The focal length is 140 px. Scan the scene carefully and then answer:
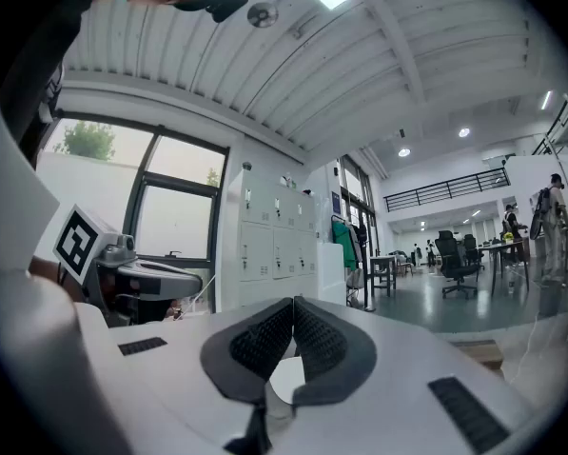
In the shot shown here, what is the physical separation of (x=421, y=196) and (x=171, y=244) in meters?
7.175

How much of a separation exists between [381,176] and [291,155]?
5292 mm

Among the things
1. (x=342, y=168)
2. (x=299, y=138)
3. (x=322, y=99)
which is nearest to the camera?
(x=322, y=99)

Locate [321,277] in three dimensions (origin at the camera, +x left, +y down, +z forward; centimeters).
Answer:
(-40.7, 55.5, 151.3)

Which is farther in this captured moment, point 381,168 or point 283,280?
point 381,168

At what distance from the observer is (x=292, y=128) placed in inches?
73.97

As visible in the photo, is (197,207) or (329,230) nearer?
(197,207)

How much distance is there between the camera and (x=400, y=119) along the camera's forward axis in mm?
1189

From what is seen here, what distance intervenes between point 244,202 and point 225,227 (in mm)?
376

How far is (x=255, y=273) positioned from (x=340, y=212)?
2.408 metres

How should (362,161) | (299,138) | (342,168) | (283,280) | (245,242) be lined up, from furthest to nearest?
(362,161) > (342,168) > (299,138) > (283,280) > (245,242)

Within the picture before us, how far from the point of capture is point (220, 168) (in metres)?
1.810

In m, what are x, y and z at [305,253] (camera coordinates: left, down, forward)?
(-0.227, 0.274, 1.473)

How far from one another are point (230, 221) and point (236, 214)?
14.0cm

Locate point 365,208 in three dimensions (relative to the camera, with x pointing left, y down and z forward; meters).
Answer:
(-2.803, -0.639, 4.481)

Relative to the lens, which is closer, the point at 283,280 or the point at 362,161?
the point at 283,280

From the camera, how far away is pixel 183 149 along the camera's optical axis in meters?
1.528

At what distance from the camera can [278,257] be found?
1250mm

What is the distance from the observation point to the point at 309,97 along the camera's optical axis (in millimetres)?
1371

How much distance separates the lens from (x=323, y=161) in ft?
7.183

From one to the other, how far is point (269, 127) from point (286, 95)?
1.857 feet

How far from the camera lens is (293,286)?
4.290 feet

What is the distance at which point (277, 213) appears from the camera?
132.1 centimetres
